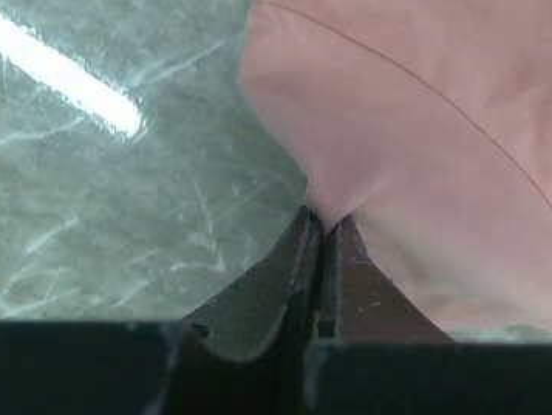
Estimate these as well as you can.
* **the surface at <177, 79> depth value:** 0.26 metres
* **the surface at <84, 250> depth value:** 0.28 metres
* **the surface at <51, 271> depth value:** 0.28 metres
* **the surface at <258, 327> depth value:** 0.08 metres
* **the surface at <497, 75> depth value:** 0.26 metres
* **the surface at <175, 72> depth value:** 0.26 metres
